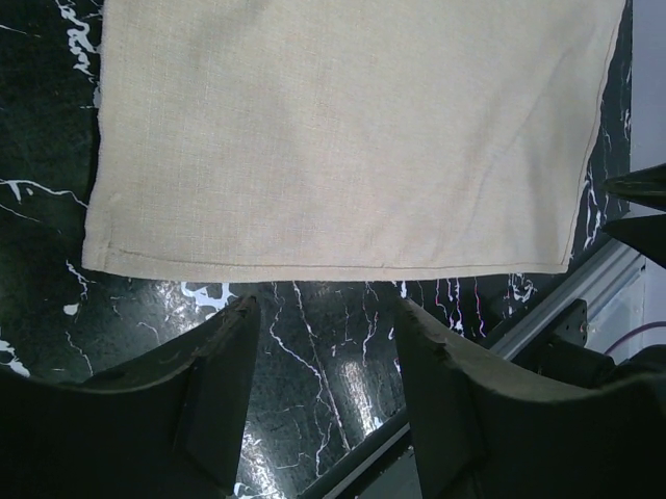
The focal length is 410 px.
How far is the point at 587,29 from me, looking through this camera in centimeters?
41.6
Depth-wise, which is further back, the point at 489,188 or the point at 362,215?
point at 489,188
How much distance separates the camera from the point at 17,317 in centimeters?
17.7
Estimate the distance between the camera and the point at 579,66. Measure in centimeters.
41.8
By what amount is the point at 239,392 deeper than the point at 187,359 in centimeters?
3.2
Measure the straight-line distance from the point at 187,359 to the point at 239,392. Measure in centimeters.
3.7
